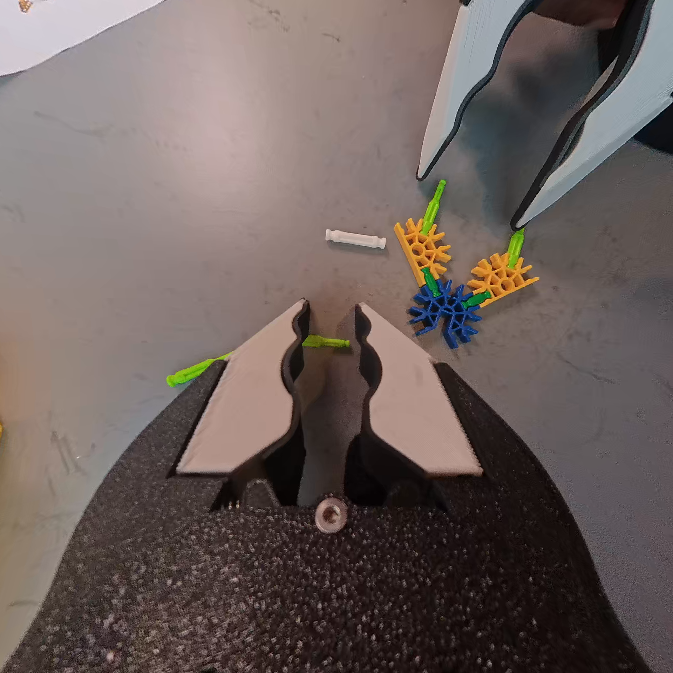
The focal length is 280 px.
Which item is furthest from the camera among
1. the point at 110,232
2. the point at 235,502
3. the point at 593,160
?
the point at 110,232

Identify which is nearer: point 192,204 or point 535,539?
point 535,539

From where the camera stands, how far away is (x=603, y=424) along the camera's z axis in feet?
0.506

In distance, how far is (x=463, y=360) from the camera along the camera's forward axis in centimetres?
15.5

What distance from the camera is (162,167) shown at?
0.521ft

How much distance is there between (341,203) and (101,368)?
6.10 inches

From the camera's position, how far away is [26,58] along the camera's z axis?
0.527 ft

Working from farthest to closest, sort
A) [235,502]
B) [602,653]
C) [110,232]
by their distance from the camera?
[110,232]
[235,502]
[602,653]

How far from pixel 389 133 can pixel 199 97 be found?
0.113 metres

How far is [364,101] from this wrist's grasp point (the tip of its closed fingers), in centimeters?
13.1

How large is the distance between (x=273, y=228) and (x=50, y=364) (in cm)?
13.3

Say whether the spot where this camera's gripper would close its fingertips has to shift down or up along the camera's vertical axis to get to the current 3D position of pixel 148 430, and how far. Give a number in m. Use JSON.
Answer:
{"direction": "down", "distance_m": 0.039}

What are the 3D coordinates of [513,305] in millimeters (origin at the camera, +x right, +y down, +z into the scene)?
(101, -17, 161)

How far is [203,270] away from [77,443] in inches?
4.12

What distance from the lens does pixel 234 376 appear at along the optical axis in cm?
9.0

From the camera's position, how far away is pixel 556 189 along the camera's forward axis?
137mm

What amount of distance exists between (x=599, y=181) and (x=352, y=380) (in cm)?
19.5

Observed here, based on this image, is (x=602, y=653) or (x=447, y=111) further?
(x=447, y=111)

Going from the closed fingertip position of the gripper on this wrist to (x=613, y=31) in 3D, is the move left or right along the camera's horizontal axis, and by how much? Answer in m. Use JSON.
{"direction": "right", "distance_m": 0.168}

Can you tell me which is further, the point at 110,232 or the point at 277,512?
the point at 110,232

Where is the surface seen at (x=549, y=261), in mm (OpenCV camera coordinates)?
(125, -44, 165)

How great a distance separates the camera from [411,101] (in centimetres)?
17.4

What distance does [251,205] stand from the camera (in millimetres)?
159

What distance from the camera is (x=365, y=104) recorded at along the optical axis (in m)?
0.172

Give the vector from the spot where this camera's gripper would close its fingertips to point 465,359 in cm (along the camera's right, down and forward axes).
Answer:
(7.1, 2.7, 0.3)

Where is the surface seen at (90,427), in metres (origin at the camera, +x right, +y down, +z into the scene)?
(-0.121, 0.045, 0.140)

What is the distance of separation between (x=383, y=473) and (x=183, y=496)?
46 millimetres
